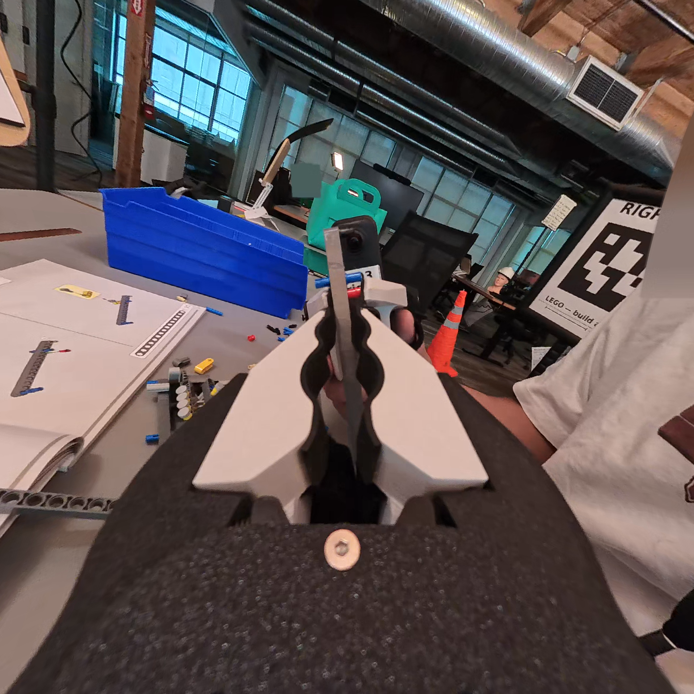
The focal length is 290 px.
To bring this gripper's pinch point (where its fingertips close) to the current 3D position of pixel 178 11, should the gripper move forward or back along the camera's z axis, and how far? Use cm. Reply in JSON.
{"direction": "forward", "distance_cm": 422.5}

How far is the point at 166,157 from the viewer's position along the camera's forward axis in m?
4.323

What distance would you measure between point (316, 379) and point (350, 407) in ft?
0.156

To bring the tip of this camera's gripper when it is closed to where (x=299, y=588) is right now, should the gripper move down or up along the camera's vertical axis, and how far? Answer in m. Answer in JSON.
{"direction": "down", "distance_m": 0.052}

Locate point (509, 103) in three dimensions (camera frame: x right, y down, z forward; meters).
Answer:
(2.404, -3.588, 4.298)

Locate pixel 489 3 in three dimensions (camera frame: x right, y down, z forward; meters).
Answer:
(1.467, -3.543, 3.002)

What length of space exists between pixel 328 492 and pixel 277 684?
0.089 m

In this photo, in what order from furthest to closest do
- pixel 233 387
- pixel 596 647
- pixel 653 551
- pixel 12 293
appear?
pixel 12 293 > pixel 653 551 > pixel 233 387 > pixel 596 647

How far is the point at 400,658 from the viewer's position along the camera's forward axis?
39 millimetres

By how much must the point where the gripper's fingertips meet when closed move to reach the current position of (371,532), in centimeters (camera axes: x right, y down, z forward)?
(0.4, 4.8, -10.1)

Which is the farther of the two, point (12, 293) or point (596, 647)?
point (12, 293)

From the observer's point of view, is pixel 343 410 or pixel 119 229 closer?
pixel 343 410

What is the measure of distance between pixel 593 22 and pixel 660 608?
4967 mm

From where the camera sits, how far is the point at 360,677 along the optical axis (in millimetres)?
38

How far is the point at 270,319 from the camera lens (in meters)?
0.487

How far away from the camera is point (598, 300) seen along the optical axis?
60.4cm

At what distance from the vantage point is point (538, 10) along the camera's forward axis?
2756mm

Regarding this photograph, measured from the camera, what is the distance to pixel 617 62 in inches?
123.96

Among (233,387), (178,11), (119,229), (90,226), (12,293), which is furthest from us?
(178,11)

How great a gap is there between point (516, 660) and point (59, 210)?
0.793 metres

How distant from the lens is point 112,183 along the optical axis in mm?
3611

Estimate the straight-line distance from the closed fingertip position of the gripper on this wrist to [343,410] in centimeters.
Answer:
12.7

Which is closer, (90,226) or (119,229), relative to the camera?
(119,229)

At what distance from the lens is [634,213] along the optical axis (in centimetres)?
56.9

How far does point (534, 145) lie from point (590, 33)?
159.4 centimetres

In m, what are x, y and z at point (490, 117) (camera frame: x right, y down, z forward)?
(2.234, -3.581, 4.540)

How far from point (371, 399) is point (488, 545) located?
0.054 meters
